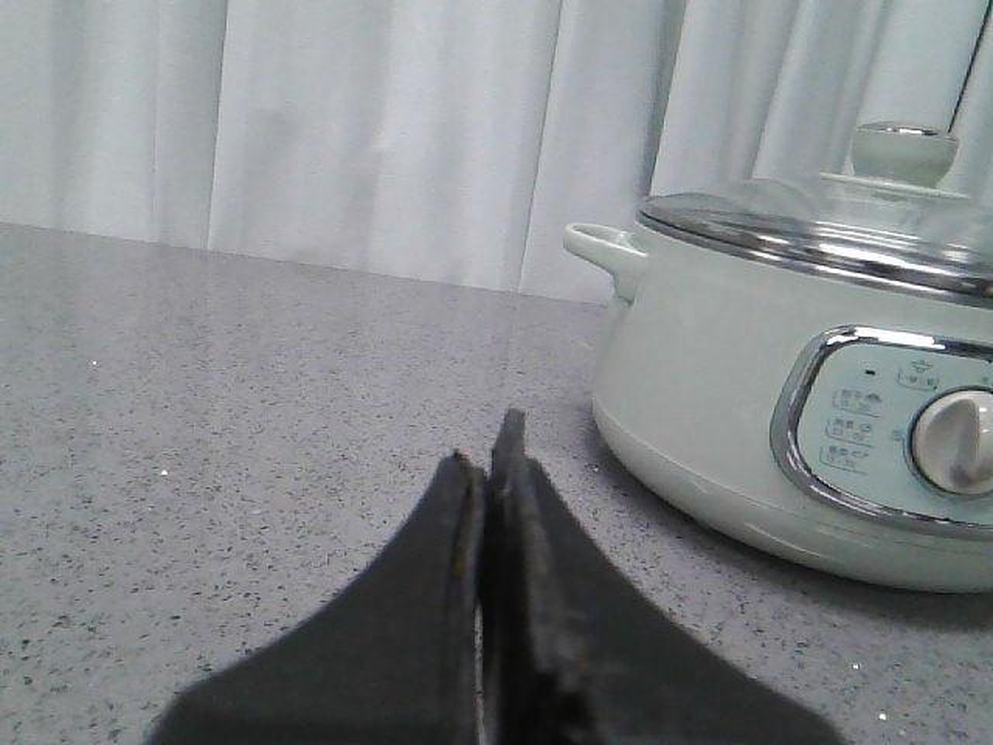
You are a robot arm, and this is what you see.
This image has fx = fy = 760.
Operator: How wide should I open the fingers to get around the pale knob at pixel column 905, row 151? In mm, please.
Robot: 25 mm
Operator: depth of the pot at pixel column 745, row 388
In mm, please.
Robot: 312 mm
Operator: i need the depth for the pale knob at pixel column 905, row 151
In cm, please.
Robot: 36.1 cm
